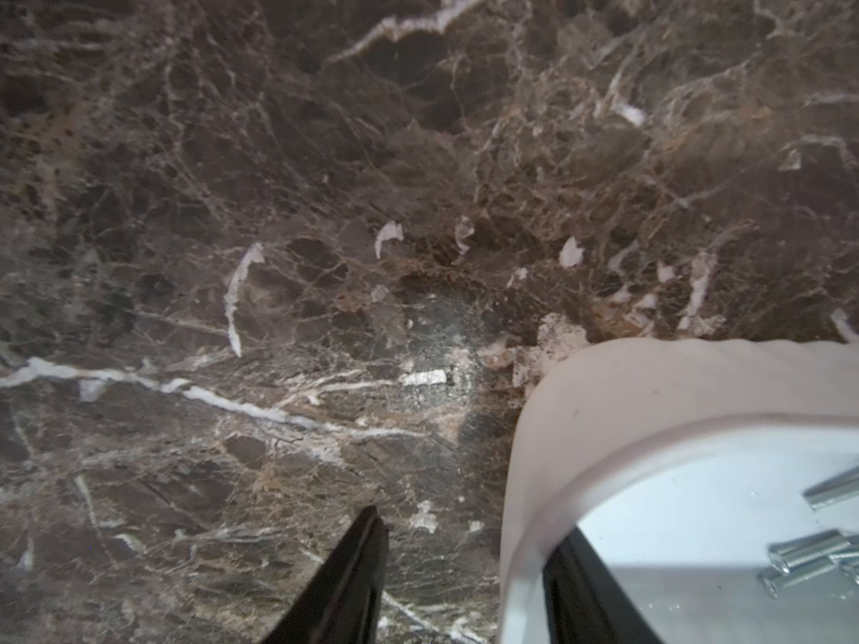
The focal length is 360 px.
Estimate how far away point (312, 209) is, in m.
0.114
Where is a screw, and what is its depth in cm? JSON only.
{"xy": [773, 582], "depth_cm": 17.5}
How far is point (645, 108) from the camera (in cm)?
10.6
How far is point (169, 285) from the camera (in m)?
0.122
